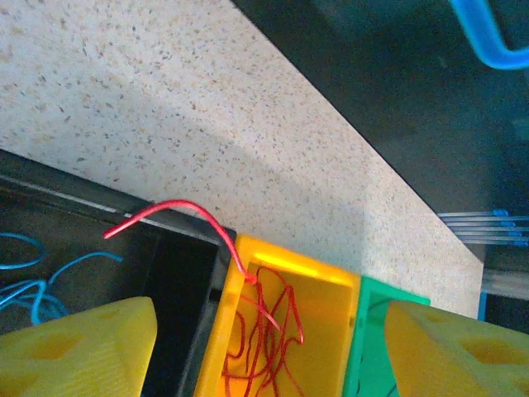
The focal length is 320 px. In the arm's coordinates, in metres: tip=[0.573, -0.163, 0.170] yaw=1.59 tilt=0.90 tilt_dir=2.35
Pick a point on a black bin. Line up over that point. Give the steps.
Black bin: pixel (178, 281)
Spot straight below the gripper: (114, 268)
Gap right in the picture ≈ 0.022 m
Gap up in the picture ≈ -0.004 m
Picture right, in the arm's axes = (cos(yaw), sin(yaw)) = (cos(1.59), sin(1.59)) = (-0.019, 1.000)
Picture up, in the arm's axes = (-sin(yaw), cos(yaw)) = (-1.000, -0.019)
Move = gap right × picture right + gap up × picture up = 0.022 × (-0.019, 1.000) + (-0.004) × (-1.000, -0.019) = (0.004, 0.022) m
Goal = tip + move = (0.573, -0.163) + (0.004, 0.022) = (0.577, -0.141) m
Length of the move = √(0.004² + 0.022²) = 0.022 m
Lined up before the move (within 0.02 m)? 0.022 ≥ 0.02, so no
